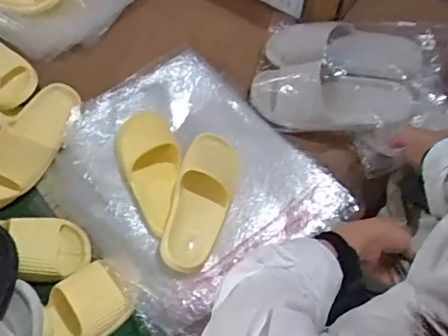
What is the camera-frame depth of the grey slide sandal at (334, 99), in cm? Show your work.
Edge pixels: (249, 96), (411, 96)
Real size across the view ≈ 31.0 cm
Size in pixels = 411 - 249 = 162 px
Focal length ≈ 470 px
Distance = focal length * real size / size in pixels = 470 * 31.0 / 162 = 89.9 cm
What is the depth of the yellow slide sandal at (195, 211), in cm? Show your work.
Edge pixels: (219, 136), (181, 272)
Real size across the view ≈ 23.9 cm
Size in pixels = sqrt((219 - 181)^2 + (272 - 136)^2) = 141 px
Distance = focal length * real size / size in pixels = 470 * 23.9 / 141 = 79.7 cm
